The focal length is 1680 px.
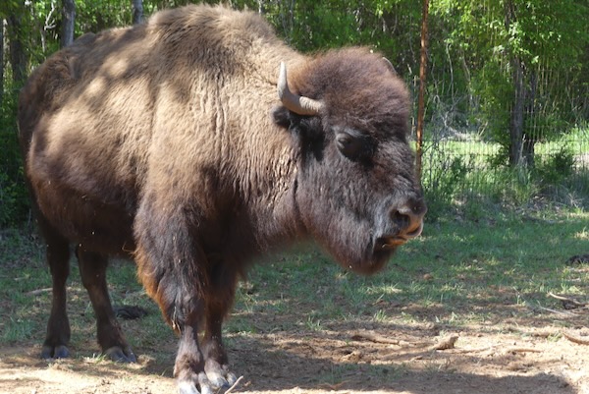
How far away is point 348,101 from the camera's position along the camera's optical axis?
1020cm

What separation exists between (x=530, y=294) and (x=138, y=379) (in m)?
6.21

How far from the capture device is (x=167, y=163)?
10523 millimetres

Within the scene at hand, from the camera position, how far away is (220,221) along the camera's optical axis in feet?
35.4

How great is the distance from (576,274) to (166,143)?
8543 millimetres

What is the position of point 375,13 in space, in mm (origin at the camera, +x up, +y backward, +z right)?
(4115, -37687, 1816)

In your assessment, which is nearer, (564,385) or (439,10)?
(564,385)

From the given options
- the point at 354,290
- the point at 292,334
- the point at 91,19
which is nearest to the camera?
the point at 292,334

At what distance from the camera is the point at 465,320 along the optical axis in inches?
566

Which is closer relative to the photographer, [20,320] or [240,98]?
[240,98]

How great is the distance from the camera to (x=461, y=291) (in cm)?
1658

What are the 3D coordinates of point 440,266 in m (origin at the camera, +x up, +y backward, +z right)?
(-0.79, -19.02, 1.65)

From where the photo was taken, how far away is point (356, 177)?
32.9ft

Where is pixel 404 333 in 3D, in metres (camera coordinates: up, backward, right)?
(-1.10, -13.60, 0.89)

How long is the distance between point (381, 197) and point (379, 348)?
10.9 ft

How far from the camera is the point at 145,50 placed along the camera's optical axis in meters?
11.9

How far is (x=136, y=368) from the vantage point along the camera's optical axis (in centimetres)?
1180

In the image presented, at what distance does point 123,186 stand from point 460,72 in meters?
23.3

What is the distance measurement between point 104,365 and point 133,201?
1334 millimetres

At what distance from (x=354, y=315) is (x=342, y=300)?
4.04ft

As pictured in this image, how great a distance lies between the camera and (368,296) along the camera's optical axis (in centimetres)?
1614

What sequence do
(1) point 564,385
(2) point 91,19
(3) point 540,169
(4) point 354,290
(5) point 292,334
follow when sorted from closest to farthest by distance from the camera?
(1) point 564,385 < (5) point 292,334 < (4) point 354,290 < (3) point 540,169 < (2) point 91,19

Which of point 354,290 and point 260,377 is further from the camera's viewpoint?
point 354,290
